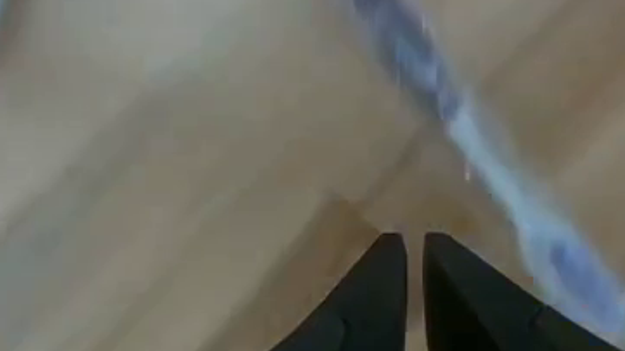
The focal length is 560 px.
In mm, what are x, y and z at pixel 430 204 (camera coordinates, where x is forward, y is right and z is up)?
(139, 30, -7)

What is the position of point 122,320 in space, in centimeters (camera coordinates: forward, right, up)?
(13.8, -4.4, -3.4)

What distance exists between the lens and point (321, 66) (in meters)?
0.133

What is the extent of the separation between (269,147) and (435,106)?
0.042m

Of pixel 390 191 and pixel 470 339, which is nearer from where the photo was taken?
pixel 470 339

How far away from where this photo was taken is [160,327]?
0.139m

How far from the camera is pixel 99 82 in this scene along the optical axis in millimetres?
130

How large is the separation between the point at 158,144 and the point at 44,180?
0.026 metres

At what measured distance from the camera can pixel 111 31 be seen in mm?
129

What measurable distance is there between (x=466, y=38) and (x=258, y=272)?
0.076 m

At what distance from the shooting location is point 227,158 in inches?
5.30

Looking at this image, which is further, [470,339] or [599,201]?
[599,201]

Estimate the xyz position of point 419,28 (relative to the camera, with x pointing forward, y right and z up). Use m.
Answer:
(0.133, 0.026, 0.036)

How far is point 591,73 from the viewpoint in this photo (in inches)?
5.42

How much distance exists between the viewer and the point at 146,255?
0.136 meters

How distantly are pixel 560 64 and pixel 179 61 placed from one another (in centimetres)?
9.4

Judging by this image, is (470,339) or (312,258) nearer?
(470,339)

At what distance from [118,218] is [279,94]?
0.154 ft

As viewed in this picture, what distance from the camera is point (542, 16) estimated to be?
5.31 inches

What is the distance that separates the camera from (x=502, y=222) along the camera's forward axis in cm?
14.1

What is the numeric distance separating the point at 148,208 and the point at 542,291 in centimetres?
10.2
